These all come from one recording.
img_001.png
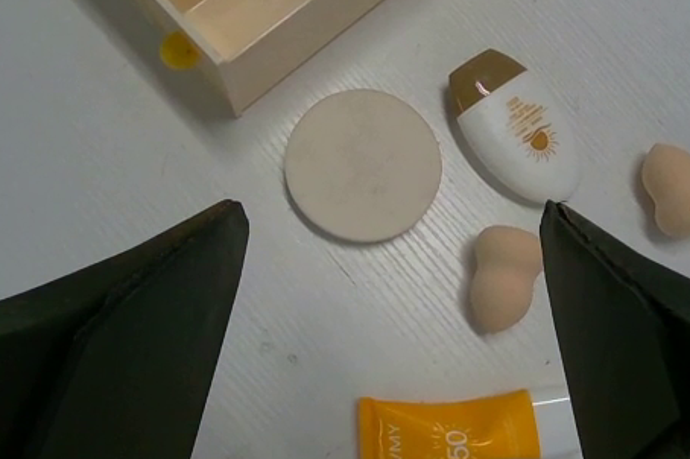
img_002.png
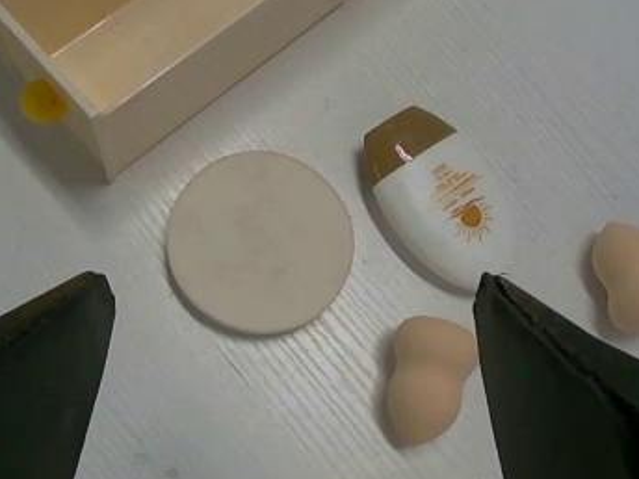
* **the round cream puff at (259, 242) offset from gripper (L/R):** 2.5 centimeters to the left
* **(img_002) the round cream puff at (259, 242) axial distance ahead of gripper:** 12.2 centimeters
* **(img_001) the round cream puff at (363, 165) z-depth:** 33.5 centimeters
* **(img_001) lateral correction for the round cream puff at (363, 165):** 2.5 centimeters to the left
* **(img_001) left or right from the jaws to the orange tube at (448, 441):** Right
